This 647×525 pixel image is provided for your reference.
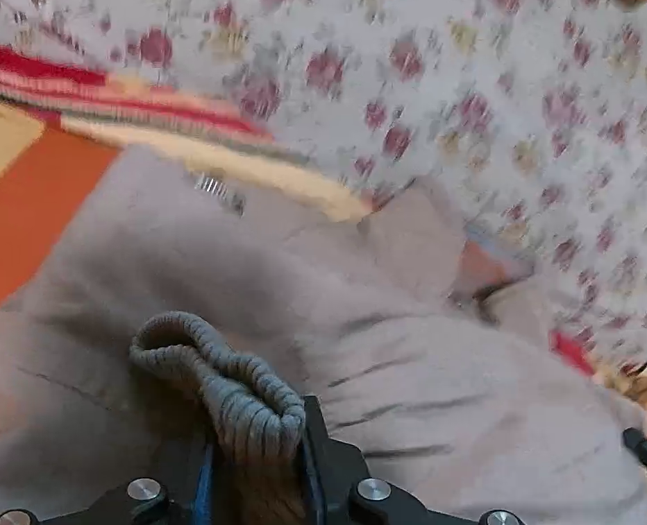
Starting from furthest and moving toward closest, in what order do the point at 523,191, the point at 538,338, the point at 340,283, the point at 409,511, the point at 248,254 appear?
the point at 523,191
the point at 538,338
the point at 340,283
the point at 248,254
the point at 409,511

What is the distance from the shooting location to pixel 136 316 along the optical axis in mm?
132

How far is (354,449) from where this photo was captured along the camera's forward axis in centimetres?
9.0

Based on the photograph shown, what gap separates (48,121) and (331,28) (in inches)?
7.46

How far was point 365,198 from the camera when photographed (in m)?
0.309

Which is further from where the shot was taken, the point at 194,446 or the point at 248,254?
the point at 248,254

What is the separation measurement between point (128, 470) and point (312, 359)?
90 mm

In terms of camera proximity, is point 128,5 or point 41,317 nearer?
point 41,317

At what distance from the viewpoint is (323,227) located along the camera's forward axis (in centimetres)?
25.2

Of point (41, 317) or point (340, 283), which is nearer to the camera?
point (41, 317)

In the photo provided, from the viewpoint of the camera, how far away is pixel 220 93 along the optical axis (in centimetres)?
26.1

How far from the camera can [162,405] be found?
0.111 metres

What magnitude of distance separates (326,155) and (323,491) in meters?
0.246

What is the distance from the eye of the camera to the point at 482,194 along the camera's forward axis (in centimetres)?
31.8

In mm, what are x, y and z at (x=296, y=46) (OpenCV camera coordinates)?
(-13, -143, 258)

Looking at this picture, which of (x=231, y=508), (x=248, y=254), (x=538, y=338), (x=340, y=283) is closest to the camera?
(x=231, y=508)

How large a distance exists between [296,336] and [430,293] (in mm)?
113

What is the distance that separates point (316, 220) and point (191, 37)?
14.6cm

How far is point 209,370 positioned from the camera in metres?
0.106

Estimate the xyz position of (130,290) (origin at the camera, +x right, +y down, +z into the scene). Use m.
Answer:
(-0.066, 0.009, 0.137)

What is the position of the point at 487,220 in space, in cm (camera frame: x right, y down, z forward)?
(13.3, -3.6, 32.7)

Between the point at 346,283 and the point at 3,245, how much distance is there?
163mm

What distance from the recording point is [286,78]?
26.4 cm
